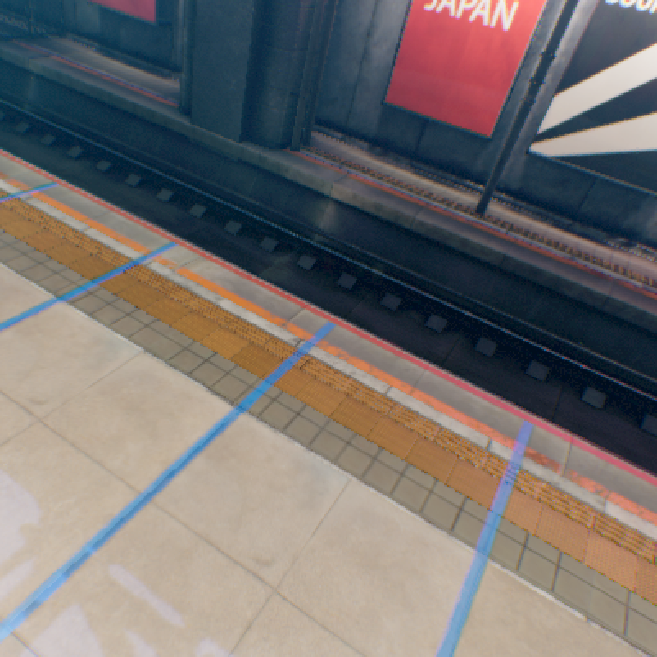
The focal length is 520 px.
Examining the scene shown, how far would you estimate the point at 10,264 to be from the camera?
7.22m

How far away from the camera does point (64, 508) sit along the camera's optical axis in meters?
4.52

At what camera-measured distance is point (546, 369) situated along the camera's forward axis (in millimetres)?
10037

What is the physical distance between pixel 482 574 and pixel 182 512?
2.94m

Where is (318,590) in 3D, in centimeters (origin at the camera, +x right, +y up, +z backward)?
(-10, -234, -451)

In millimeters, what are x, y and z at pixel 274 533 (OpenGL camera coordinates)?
(-534, -1967, -4848)

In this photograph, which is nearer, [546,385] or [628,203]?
[546,385]

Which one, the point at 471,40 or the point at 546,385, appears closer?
the point at 546,385

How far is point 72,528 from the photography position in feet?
14.4

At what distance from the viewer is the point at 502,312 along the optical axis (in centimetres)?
1112

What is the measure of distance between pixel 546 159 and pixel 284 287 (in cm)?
626

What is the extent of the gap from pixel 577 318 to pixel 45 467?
32.3ft

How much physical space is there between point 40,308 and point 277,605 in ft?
15.8

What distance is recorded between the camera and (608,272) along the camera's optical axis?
11295 millimetres

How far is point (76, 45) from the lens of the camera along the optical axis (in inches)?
662

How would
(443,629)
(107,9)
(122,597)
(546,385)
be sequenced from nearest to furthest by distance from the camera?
(122,597) → (443,629) → (546,385) → (107,9)

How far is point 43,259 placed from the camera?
24.5 feet

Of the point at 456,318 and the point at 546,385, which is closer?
the point at 546,385

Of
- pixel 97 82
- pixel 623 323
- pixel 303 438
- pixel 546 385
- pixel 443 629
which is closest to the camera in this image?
pixel 443 629

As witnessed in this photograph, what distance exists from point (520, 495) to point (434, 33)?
392 inches

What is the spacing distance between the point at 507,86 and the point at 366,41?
3663mm

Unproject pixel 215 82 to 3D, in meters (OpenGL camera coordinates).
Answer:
(-2.70, 5.65, -12.39)

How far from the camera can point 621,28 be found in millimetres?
10462
